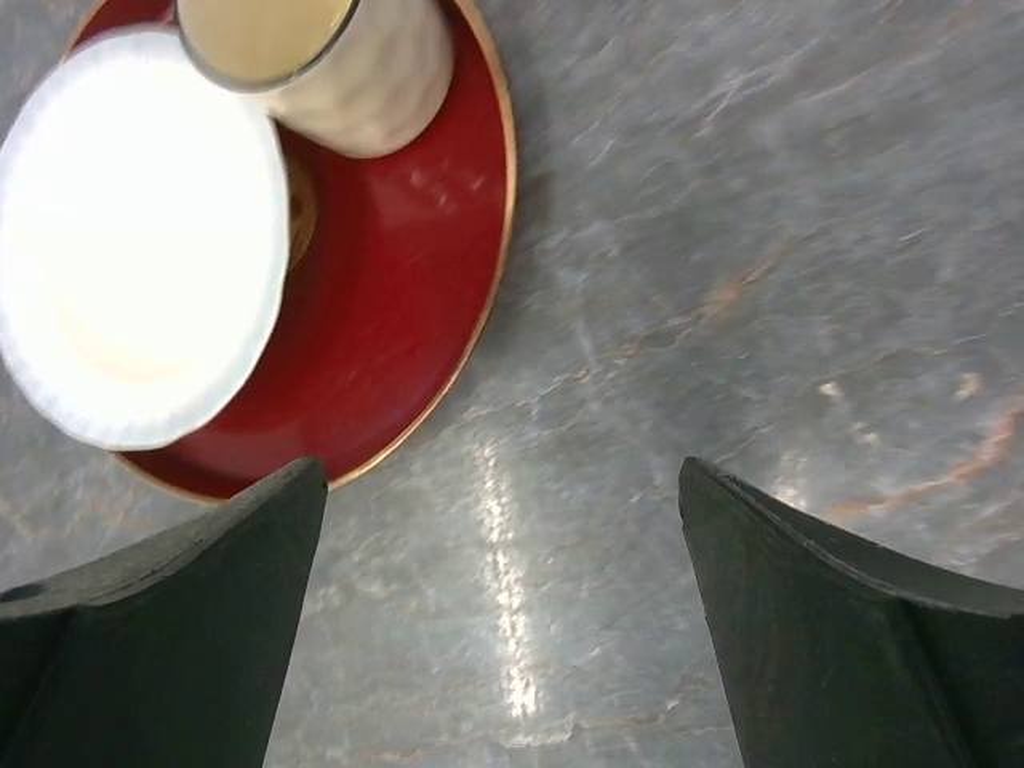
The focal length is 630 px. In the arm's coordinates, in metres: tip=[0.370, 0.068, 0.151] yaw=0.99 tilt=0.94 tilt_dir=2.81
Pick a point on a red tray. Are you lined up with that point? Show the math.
Red tray: pixel (389, 295)
Spot straight below the gripper: (605, 442)
Offset right in the image ≈ -0.105 m
Offset up in the image ≈ 0.072 m
Image right, in the arm's axes = (cos(yaw), sin(yaw)) = (cos(0.99), sin(0.99)) = (0.549, 0.836)
Image up, in the arm's axes = (-sin(yaw), cos(yaw)) = (-0.836, 0.549)
Move = offset right × image right + offset up × image up = -0.105 × (0.549, 0.836) + 0.072 × (-0.836, 0.549) = (-0.118, -0.048) m
Goal = tip + move = (0.370, 0.068) + (-0.118, -0.048) = (0.252, 0.020) m
Distance to move = √((-0.118)² + (-0.048)²) = 0.127 m
Lined up (within 0.02 m)? 0.127 ≥ 0.02, so no
